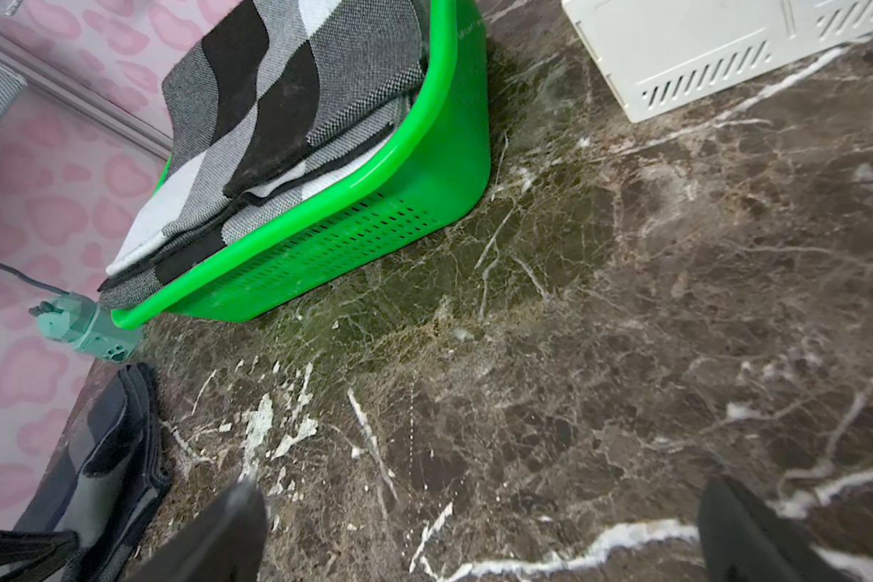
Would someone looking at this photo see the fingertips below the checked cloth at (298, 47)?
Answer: Yes.
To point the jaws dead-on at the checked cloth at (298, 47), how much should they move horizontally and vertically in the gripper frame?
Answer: It's 4.9 in to the left and 1.8 in up in the gripper's frame.
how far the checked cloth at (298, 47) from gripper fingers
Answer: 12.5 in away.
